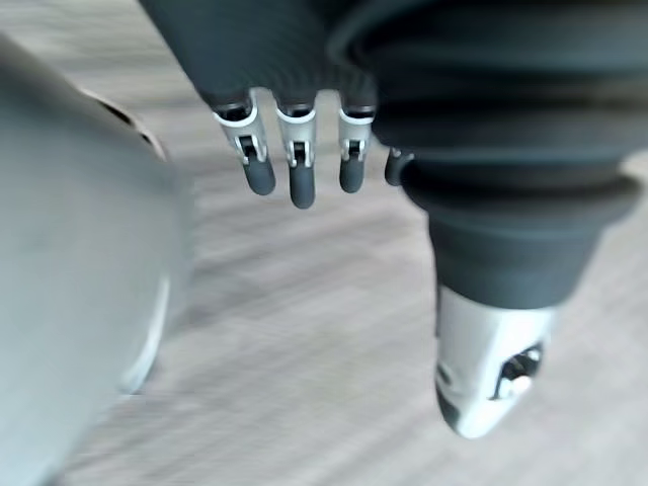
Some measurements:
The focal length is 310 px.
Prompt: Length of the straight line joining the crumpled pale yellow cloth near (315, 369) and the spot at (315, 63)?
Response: no crumpled pale yellow cloth in view

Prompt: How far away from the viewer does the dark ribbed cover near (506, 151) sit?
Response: approx. 52 millimetres

